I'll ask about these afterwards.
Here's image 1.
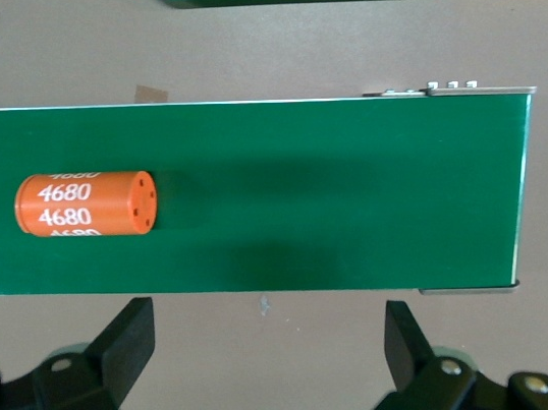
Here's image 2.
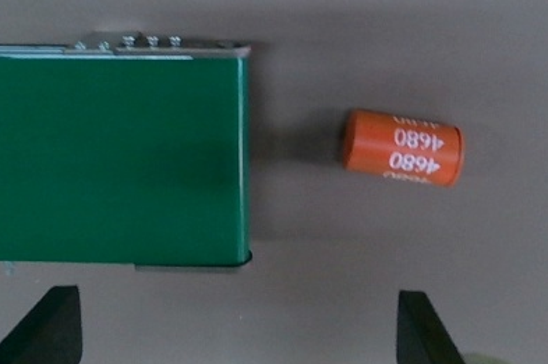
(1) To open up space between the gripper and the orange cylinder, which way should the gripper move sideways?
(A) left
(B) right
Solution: A
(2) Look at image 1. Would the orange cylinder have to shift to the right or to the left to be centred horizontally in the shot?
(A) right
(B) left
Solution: A
